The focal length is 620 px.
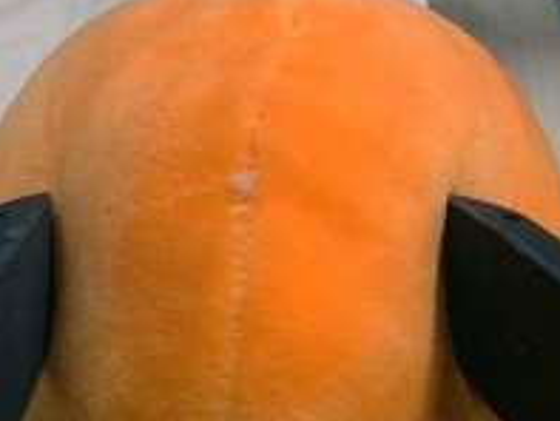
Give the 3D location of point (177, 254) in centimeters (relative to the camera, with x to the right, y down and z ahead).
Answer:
(-1.3, 0.6, 7.6)

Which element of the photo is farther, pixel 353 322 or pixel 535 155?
pixel 535 155

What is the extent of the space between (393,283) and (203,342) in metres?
0.027

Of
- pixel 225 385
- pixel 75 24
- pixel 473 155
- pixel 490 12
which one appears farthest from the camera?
pixel 490 12

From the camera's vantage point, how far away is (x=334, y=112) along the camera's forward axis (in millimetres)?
86

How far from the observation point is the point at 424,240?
9.0 cm

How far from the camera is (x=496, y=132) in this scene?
10.3 centimetres

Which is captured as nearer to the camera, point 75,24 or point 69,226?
point 69,226

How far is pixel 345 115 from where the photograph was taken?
0.086 m

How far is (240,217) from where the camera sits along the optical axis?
76 mm

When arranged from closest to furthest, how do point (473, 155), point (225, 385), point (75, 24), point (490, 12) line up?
point (225, 385)
point (473, 155)
point (75, 24)
point (490, 12)

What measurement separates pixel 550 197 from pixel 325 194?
0.047 metres

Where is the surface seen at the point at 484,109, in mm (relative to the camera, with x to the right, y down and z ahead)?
(32, -16, 103)

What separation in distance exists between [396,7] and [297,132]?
0.037m

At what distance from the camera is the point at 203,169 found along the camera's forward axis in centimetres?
7.8

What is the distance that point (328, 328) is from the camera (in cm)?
7.8

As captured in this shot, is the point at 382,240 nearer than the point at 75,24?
Yes

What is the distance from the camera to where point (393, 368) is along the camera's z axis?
0.081 m

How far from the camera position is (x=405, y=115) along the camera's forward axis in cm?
9.2

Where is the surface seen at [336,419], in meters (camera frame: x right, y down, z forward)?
(0.007, 0.025, 0.077)

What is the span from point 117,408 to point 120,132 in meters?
0.036

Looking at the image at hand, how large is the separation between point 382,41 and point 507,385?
52mm
